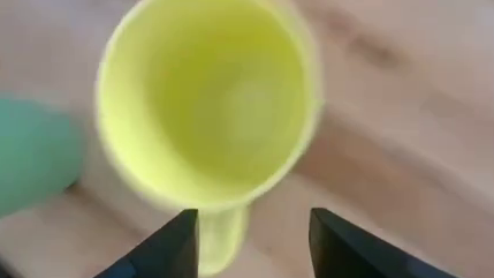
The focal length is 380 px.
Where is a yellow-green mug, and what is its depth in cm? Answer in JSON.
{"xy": [210, 95], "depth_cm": 23.2}
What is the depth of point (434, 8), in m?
0.196
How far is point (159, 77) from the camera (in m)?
0.185
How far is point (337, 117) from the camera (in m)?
0.213
